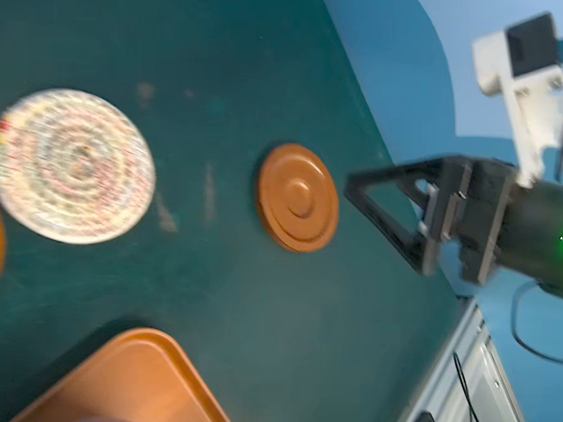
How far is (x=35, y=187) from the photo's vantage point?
30.7 centimetres

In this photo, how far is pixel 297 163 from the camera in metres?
0.456

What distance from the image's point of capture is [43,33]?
33.3cm

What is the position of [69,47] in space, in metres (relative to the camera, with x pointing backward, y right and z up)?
(-0.342, -0.156, 0.115)

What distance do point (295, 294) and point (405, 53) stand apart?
0.322 m

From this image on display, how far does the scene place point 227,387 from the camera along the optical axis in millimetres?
373

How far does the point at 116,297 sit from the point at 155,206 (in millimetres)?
72

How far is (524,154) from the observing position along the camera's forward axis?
23.5cm

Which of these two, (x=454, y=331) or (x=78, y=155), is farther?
(x=454, y=331)

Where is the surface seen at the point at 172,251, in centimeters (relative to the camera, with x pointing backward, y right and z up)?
(-36.4, -8.7, -3.2)

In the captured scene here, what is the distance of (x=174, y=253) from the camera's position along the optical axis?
0.366 metres

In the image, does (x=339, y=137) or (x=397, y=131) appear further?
(x=397, y=131)

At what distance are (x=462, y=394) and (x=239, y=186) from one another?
434mm

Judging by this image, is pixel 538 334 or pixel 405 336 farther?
pixel 538 334

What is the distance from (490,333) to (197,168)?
1.775 ft

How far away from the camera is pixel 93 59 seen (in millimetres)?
351

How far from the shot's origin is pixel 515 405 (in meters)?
0.673

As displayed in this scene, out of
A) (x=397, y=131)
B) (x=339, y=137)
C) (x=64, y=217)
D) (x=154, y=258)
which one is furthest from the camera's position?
(x=397, y=131)

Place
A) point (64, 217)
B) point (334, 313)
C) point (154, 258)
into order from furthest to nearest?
1. point (334, 313)
2. point (154, 258)
3. point (64, 217)

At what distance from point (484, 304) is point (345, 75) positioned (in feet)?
1.307

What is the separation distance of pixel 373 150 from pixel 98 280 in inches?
14.34

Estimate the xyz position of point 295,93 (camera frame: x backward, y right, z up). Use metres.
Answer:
(-0.482, 0.019, 0.122)

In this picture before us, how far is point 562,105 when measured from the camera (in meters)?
0.230
